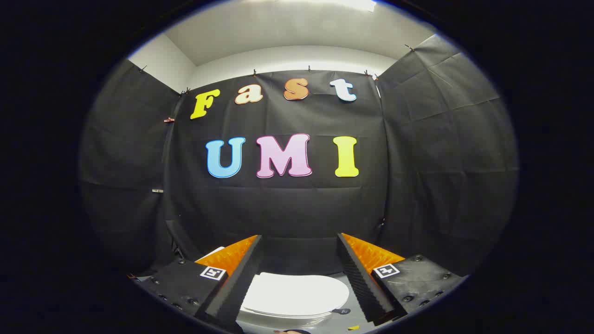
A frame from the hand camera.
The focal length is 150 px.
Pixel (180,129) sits 106.8 cm from the camera.
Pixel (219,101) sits 108.6 cm from the camera.
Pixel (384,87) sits 96.7 cm from the camera.
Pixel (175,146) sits 104.2 cm from the camera.
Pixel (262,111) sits 104.4 cm from the camera.
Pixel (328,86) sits 106.5 cm from the camera.
